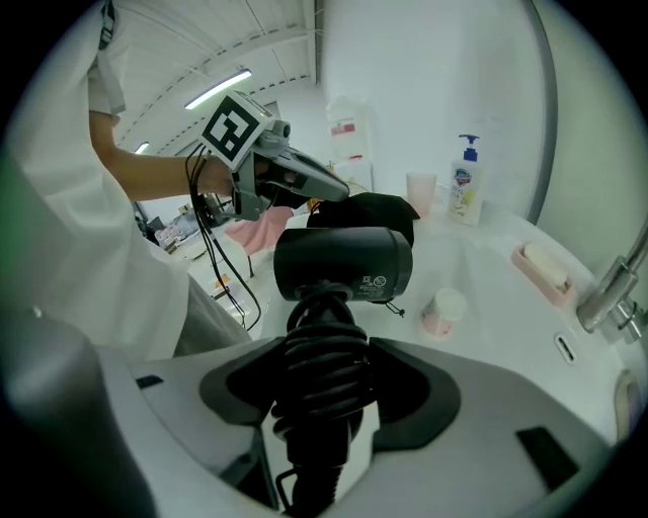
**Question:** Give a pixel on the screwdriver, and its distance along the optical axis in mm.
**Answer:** not visible

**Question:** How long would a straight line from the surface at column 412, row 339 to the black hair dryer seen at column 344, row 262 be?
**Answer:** 238mm

